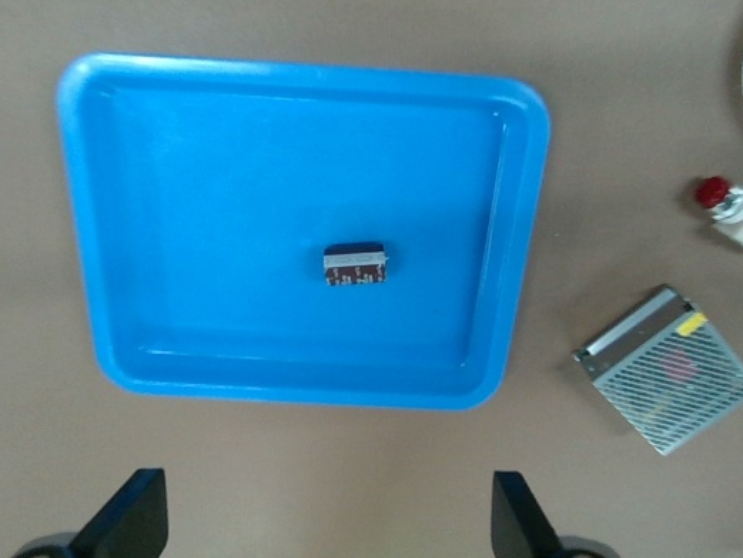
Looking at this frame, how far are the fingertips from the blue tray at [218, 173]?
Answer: 308mm
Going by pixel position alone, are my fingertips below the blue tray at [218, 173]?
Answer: yes
